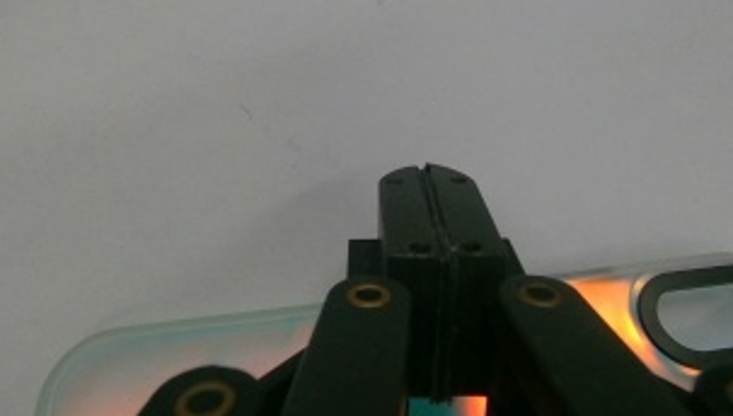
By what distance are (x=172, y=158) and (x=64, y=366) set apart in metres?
0.052

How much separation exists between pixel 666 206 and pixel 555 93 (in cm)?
4.2

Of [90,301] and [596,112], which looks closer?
[90,301]

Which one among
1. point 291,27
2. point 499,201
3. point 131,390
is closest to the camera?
point 131,390

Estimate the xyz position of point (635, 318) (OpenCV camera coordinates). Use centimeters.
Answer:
(5.7, 2.3, 11.2)

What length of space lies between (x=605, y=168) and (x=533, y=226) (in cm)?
2.7

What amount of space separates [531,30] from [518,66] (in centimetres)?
1.7

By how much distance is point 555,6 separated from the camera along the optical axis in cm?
16.3

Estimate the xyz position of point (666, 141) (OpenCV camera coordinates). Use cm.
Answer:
(8.0, -1.8, 13.7)

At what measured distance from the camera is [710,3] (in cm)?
16.5

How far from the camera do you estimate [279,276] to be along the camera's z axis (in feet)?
0.385

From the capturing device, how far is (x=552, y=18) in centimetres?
16.0

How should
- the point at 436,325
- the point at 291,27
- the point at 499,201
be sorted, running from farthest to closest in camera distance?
the point at 291,27, the point at 499,201, the point at 436,325

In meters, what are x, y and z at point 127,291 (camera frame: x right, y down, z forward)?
(-0.052, 0.018, 0.115)

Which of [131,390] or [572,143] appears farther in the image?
[572,143]

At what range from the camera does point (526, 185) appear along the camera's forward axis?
130 millimetres

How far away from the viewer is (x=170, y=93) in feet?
0.467

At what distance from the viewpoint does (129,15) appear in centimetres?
15.7

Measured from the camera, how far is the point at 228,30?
155mm

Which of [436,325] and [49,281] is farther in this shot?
[49,281]

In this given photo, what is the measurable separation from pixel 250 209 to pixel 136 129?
0.040 metres

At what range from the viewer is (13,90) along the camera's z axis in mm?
141
